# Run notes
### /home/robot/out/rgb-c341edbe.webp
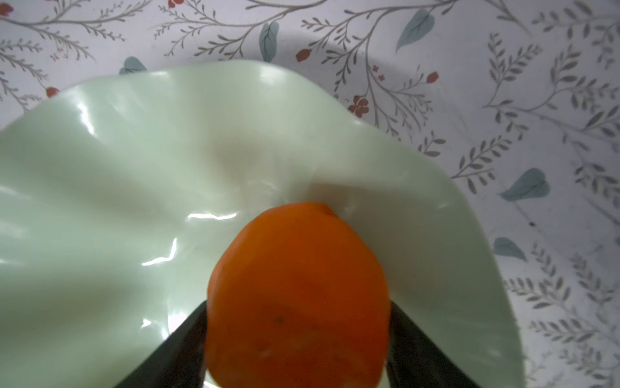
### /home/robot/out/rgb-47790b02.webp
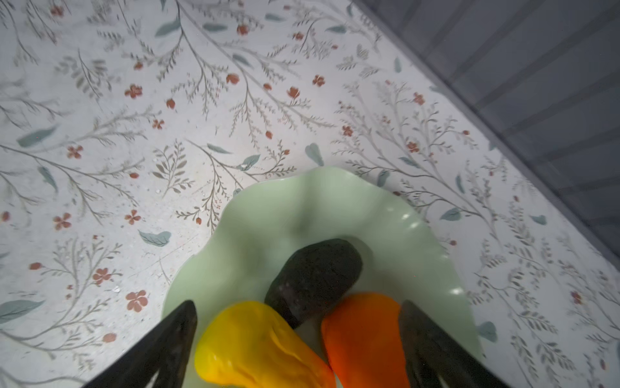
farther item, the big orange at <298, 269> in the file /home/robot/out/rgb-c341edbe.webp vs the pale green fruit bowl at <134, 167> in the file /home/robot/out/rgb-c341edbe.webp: the pale green fruit bowl
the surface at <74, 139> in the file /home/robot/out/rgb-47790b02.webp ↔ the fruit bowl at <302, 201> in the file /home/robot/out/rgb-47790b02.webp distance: 22.9 cm
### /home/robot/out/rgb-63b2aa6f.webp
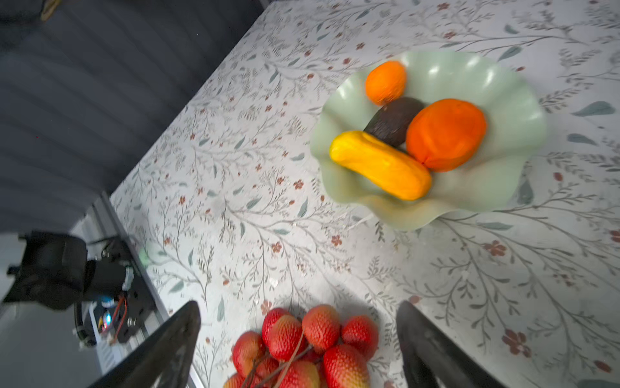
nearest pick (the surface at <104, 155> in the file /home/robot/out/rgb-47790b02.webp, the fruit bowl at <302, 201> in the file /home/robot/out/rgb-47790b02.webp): the fruit bowl at <302, 201> in the file /home/robot/out/rgb-47790b02.webp
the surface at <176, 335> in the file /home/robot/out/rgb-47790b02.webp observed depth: 7.8 cm
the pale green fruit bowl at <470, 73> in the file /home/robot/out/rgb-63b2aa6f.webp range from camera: 25.2 cm
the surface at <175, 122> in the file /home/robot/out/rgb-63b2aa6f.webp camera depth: 58.5 cm
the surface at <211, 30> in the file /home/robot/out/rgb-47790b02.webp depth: 27.5 cm
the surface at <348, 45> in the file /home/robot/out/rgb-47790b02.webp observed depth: 31.0 cm
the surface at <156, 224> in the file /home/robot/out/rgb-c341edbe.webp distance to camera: 12.2 cm
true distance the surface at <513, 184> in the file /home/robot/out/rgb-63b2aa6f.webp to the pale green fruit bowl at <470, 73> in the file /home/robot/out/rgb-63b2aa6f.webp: 14.2 cm
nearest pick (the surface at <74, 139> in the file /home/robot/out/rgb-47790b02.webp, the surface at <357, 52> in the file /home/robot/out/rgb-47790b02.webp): the surface at <74, 139> in the file /home/robot/out/rgb-47790b02.webp
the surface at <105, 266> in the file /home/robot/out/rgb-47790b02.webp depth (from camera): 18.8 cm
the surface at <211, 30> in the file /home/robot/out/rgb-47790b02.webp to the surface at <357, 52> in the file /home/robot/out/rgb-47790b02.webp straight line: 19.7 cm
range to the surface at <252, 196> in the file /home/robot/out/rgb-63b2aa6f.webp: 37.3 cm
